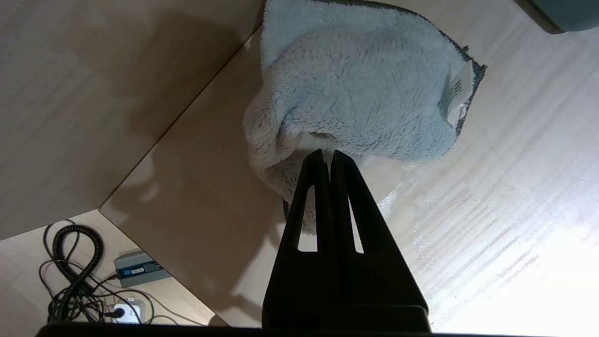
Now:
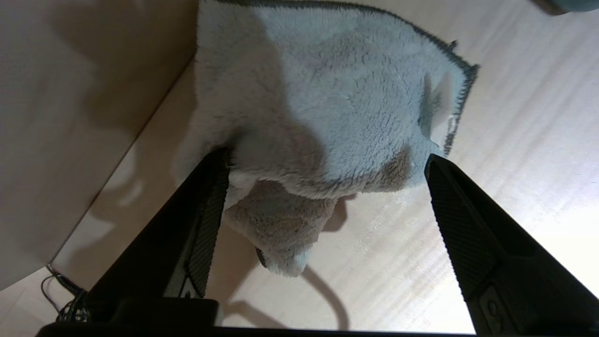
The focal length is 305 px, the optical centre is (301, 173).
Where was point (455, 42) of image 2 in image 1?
[467, 47]
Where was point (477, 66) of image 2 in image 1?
[485, 66]
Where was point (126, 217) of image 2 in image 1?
[171, 172]
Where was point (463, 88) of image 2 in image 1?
[473, 83]
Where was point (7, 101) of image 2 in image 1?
[135, 38]
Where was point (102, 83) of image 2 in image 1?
[186, 42]
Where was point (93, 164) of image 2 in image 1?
[156, 117]
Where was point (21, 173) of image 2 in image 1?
[117, 105]
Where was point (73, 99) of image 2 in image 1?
[167, 50]
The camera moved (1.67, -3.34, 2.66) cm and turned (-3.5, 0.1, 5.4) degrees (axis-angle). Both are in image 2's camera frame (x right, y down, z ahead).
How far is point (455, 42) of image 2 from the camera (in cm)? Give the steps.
Match in image 1: (467, 47)
Lens distortion: small
Corrected for the turn = (467, 47) rotated by (3.5, -0.1, -5.4) degrees = (457, 9)
Disparity in y = 9 - 42 = -33 px
Pixels from centre = 9 - 173 = -164 px
Depth = (focal length × move down - pixels from centre × move ahead) / disparity = (305 × (-3.34) - (-164) × 2.66) / (-33) = (-1018.7 - (-436.24)) / (-33) = -582.46 / (-33) = 17.7 cm
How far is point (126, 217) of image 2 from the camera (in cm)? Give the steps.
Match in image 1: (171, 172)
Lens distortion: small
Corrected for the turn = (171, 172) rotated by (3.5, -0.1, -5.4) degrees = (170, 166)
Disparity in y = 166 - 217 = -51 px
Pixels from centre = 166 - 173 = -7 px
Depth = (focal length × move down - pixels from centre × move ahead) / disparity = (305 × (-3.34) - (-7) × 2.66) / (-51) = (-1018.7 - (-18.62)) / (-51) = -1000.08 / (-51) = 19.6 cm
